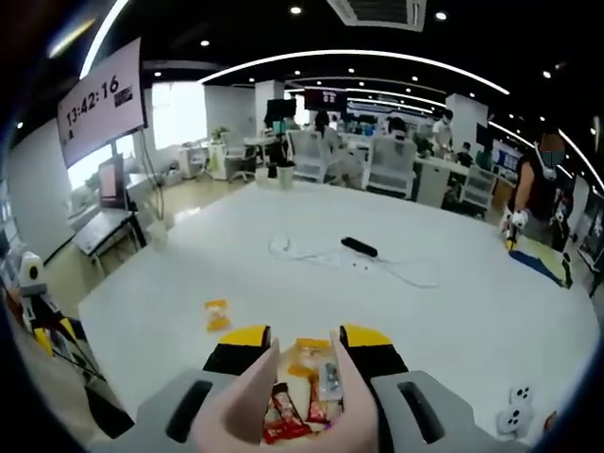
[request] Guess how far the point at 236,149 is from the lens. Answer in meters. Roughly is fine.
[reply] Looking through the camera, the point at 236,149 is about 3.4 meters away.
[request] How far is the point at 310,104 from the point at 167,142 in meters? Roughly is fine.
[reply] The point at 167,142 lies at a distance from the point at 310,104 of about 3.6 meters.
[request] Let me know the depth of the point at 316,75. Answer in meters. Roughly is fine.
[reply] Seen from the camera, the point at 316,75 lies at a depth of 4.5 meters.
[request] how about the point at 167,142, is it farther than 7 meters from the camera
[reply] No
